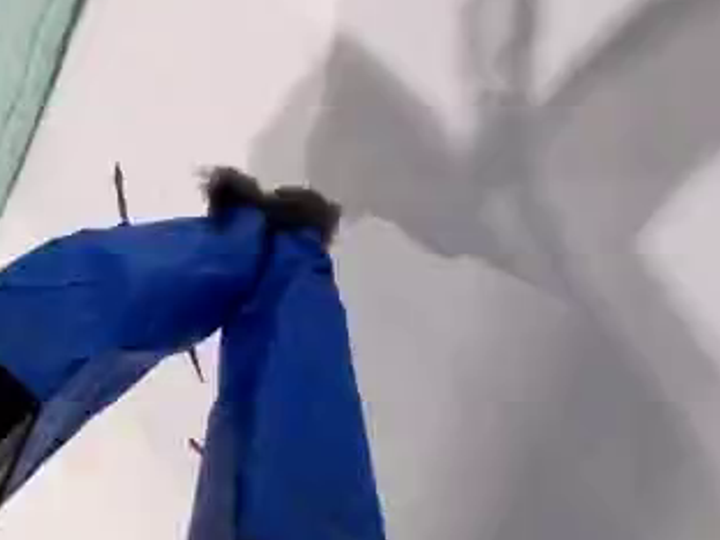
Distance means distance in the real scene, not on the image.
the spot at pixel (356, 273) → the spot at pixel (645, 409) length: 0.057 meters.
measured depth of the spot at pixel (647, 227): 0.181 meters.
distance between the spot at pixel (430, 301) and the spot at pixel (647, 227): 0.041 meters.
Distance (the spot at pixel (642, 529), the spot at pixel (386, 291)): 0.060 meters.
depth of the spot at pixel (645, 409): 0.187 meters.
